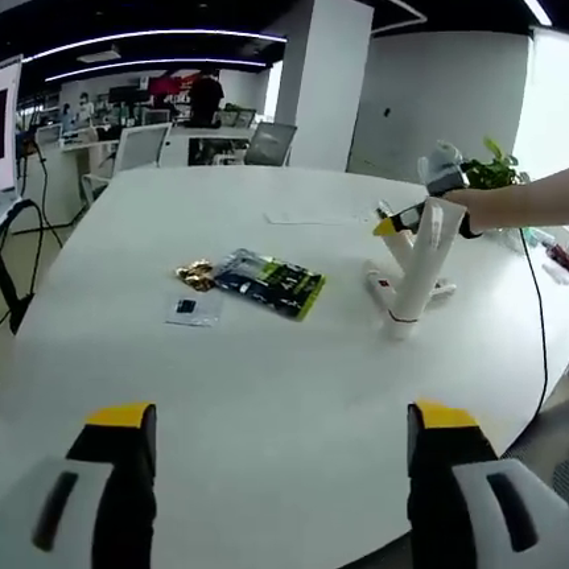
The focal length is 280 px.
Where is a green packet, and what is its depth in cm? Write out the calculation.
Position in the image: (284, 287)
Edges: (220, 263), (314, 299)
Apparent span = sqrt((314 - 220)^2 + (299 - 263)^2) = 101 px
True span ≈ 15.5 cm
Depth = focal length * true span / apparent span = 280 * 15.5 / 101 = 43.0 cm
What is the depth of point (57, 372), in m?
0.22
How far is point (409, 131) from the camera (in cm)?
276.4
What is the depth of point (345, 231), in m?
0.61
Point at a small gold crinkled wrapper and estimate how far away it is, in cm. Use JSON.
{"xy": [196, 275], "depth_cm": 39.6}
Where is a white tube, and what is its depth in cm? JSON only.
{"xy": [442, 215], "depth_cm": 25.0}
